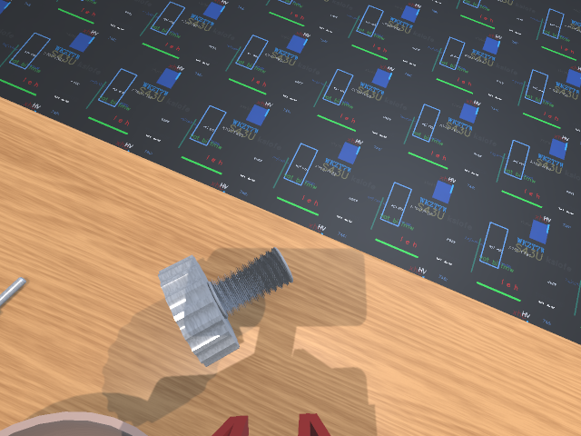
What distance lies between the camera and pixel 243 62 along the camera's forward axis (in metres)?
1.375

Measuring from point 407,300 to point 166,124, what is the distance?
120.0cm

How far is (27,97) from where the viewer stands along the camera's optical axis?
1298 millimetres

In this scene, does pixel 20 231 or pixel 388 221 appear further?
pixel 388 221

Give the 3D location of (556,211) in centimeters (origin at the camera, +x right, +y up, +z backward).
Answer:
(82.6, 2.1, -123.9)

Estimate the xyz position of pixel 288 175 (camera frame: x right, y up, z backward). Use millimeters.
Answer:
(-5, 127, -1244)

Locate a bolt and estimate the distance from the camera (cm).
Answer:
(228, 294), 18.8 cm

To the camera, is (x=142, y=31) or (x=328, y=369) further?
(x=142, y=31)

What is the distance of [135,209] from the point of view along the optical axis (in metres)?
0.231

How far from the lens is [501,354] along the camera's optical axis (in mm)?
212

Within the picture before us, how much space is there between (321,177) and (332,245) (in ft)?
3.379

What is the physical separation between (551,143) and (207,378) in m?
1.473

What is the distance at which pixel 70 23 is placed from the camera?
1.397 m

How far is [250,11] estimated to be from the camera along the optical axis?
1447 mm

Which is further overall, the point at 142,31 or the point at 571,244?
the point at 142,31

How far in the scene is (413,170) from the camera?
1.266 meters

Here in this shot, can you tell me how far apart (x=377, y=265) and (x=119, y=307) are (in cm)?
13.6

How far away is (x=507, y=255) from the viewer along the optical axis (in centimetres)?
118.5
